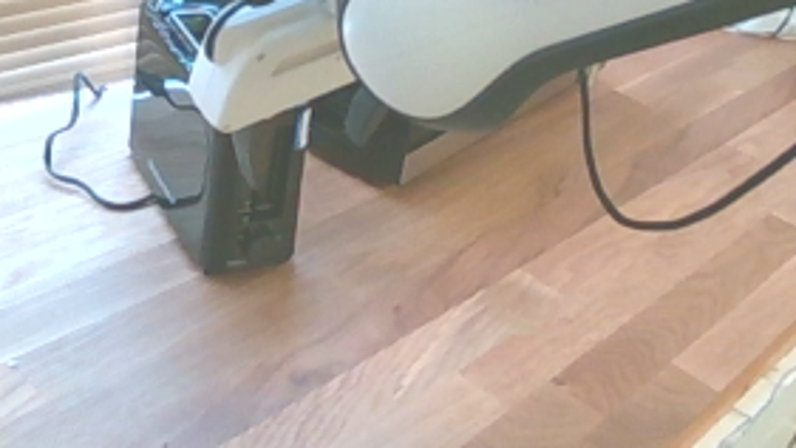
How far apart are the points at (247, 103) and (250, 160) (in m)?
0.092
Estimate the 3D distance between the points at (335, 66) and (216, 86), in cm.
7.8
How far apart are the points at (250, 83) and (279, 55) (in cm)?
2.2
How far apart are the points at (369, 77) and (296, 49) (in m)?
0.147
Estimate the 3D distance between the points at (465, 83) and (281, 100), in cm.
21.4
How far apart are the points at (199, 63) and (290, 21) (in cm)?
5.8
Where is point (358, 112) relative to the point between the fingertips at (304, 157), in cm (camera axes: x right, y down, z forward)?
3.6, -3.0, 0.5
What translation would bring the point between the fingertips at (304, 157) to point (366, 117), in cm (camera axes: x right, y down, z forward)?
4.2, -2.7, -0.1
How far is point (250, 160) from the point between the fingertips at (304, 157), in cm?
6.1
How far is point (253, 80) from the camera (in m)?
0.616
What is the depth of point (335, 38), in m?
0.640
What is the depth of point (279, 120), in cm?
68.2
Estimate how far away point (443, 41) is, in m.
0.449
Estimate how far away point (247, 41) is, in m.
0.593
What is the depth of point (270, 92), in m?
0.636
